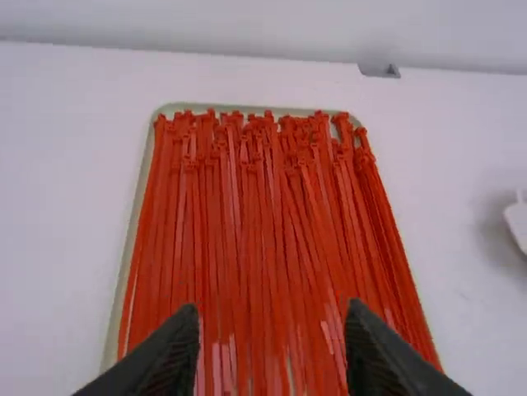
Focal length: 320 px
- the pale tray near (138, 199) left/right from fingers: left 13.0 cm
- fingertip plane to the pale tray near (138, 199): 21.4 cm
